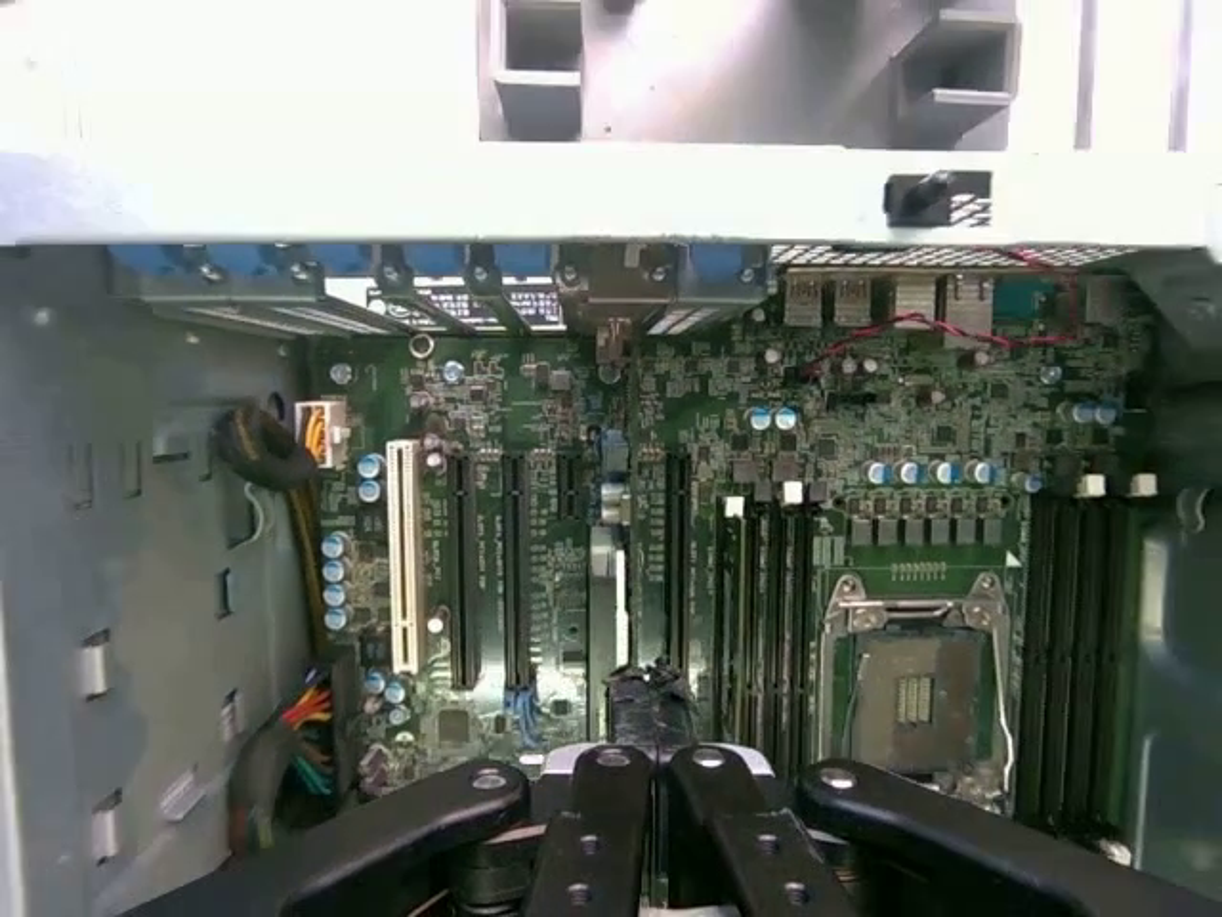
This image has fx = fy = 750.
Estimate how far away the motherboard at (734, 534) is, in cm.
29.0
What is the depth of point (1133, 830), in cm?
30.1
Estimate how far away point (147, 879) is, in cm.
18.4
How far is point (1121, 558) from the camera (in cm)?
29.4
